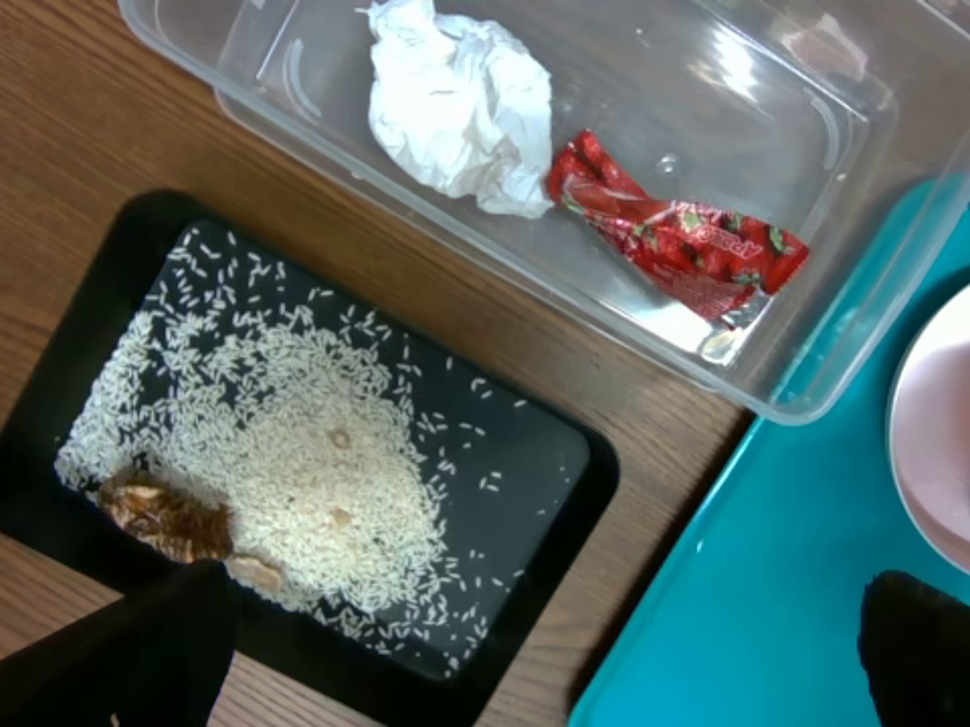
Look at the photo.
**Question:** Please estimate how far the white tissue lies ahead of the gripper tips along its pointing axis. Answer in centimeters.
**Answer:** Approx. 26.1 centimetres

**Question:** Looking at the image, how far left or right of the fingertips is the black tray at pixel 524,526 (centimeters)?
**Answer:** Left: 1.6 centimetres

**Question:** Left or right: which way must the jaws travel to line up with the red wrapper?
**Answer:** Right

**Question:** Before approaching the white tissue, how far must I move horizontally and vertically to be lined up (centimeters)?
**Answer:** Left: 4.2 centimetres, up: 5.7 centimetres

**Question:** What's the remaining forward stroke to the black tray at pixel 524,526 (centimeters)?
**Answer:** Approx. 21.8 centimetres

**Question:** Work out how much the end effector should move sideways and vertically to point at the teal tray at pixel 732,655. Answer in centimeters.
**Answer:** Right: 10.4 centimetres, down: 24.6 centimetres

**Question:** How far past the fingertips, in the pointing direction, is the red wrapper (centimeters)?
**Answer:** Approx. 22.8 centimetres

